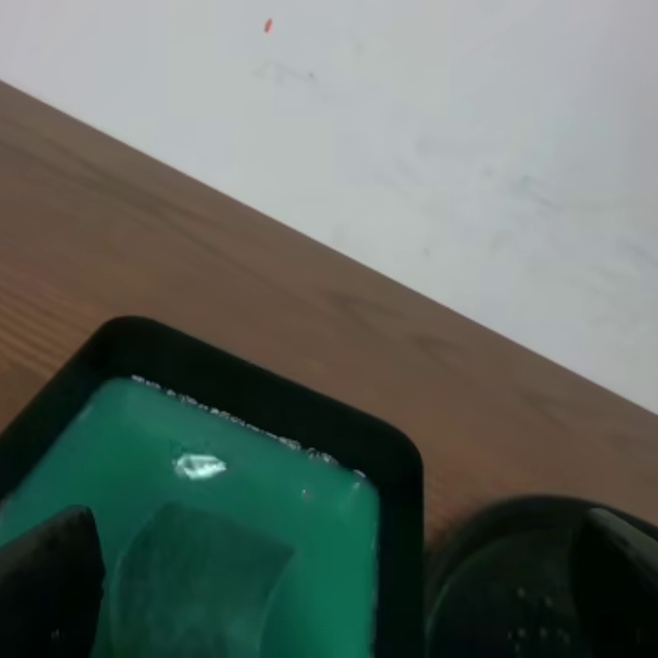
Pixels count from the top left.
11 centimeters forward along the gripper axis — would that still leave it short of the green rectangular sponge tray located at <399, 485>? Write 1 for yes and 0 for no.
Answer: 1
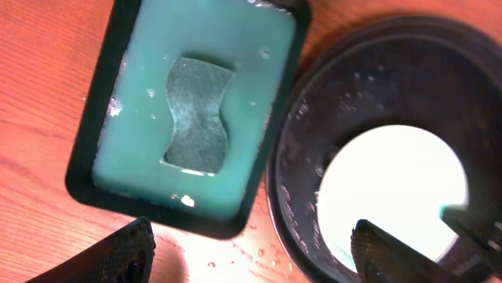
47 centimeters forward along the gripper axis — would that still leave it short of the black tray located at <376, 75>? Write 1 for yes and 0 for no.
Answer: 0
